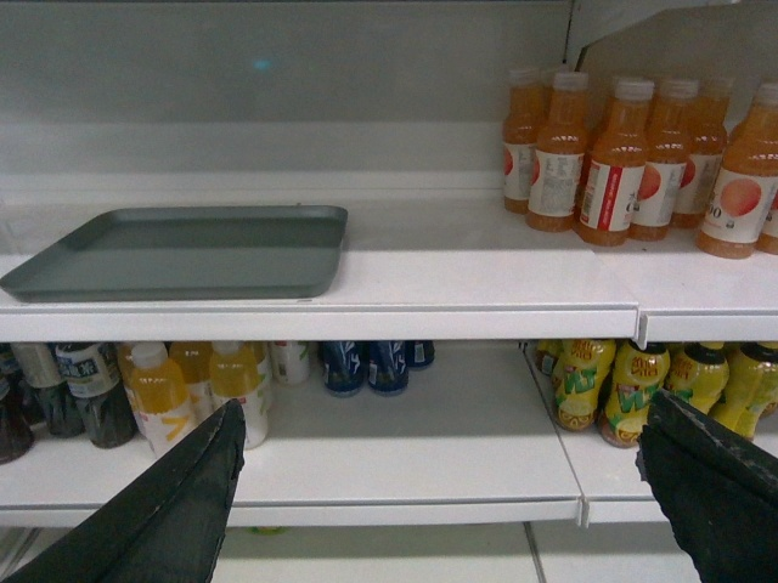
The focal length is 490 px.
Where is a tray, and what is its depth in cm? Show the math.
Pixel: (77, 270)
Edges: (35, 256), (339, 251)
Apparent size = √((339 − 35)² + (256 − 251)²) = 304 px
True size ≈ 34.9 cm
Distance = focal length × true size ÷ apparent size = 490 × 34.9 ÷ 304 = 56.3 cm
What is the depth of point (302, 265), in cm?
56.5
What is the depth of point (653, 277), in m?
0.56
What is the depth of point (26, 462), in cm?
69.4
